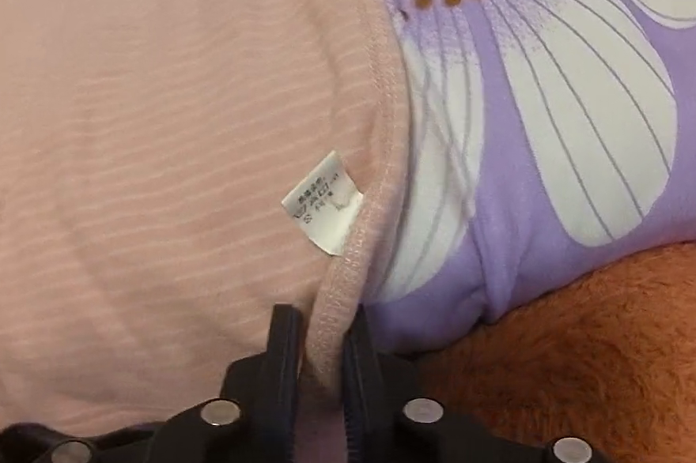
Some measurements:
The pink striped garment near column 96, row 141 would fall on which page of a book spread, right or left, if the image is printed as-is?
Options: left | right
left
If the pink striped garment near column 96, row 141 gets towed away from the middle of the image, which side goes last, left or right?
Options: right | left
right
